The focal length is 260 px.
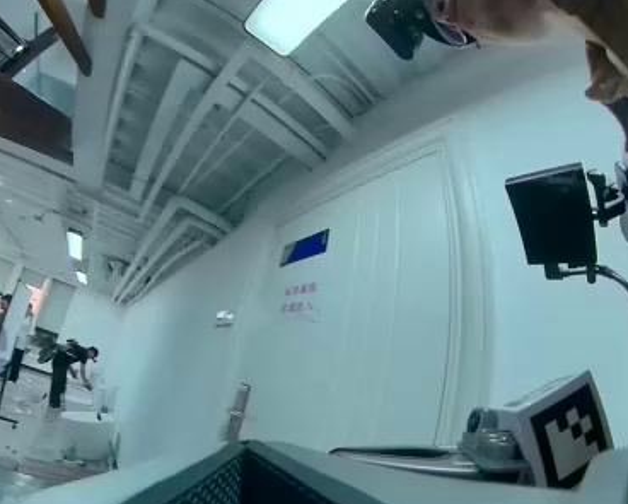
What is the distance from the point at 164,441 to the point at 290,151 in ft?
6.477

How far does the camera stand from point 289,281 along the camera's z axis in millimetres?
1191

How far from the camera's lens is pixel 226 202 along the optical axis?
6.503ft

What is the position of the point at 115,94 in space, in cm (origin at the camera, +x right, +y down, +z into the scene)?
(-94.8, -91.3, 106.6)

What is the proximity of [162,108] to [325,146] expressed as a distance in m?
0.869

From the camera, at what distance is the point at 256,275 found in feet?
4.484

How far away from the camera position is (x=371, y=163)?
116.5cm

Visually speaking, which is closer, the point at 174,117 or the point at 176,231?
the point at 174,117

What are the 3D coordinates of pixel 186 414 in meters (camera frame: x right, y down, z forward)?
(-0.715, 0.945, 1.176)

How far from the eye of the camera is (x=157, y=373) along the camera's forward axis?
69.42 inches

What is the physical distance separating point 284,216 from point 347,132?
0.538m

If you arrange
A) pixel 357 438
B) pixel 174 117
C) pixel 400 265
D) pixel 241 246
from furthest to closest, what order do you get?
pixel 241 246 > pixel 174 117 > pixel 400 265 > pixel 357 438

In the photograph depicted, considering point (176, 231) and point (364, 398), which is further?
point (176, 231)

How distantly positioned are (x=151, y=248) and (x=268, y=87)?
7.153 feet

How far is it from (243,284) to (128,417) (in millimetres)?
2126

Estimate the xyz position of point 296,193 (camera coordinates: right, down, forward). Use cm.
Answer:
(-9.5, -33.3, 152.8)

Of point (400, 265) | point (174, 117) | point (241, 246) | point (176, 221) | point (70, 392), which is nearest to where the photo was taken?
point (400, 265)

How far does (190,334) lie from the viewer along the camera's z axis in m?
1.662

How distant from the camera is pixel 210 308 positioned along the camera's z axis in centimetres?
162.1

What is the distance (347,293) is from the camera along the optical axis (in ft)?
3.058

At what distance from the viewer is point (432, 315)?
0.704 meters

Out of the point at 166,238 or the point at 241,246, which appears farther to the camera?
the point at 166,238

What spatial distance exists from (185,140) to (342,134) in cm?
81.9
